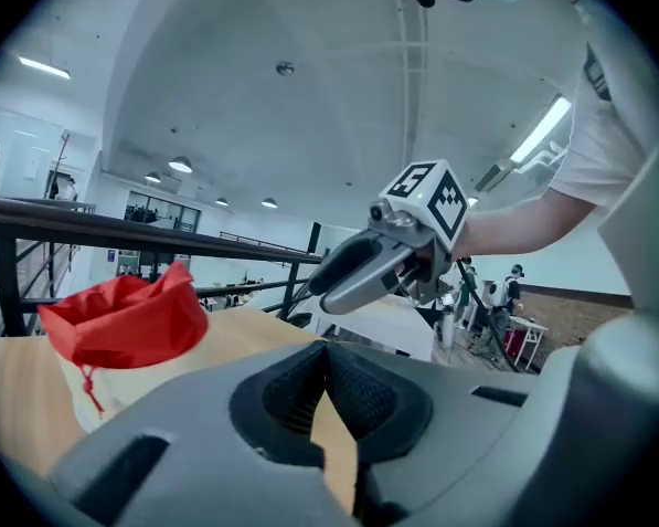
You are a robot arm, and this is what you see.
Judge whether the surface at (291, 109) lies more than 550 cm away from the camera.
No.

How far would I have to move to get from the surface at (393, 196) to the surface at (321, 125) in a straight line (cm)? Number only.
348.9

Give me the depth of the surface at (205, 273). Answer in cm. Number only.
576.5

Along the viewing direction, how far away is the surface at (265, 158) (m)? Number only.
3.806

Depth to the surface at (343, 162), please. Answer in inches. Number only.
145.4

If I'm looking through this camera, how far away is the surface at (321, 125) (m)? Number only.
2.581

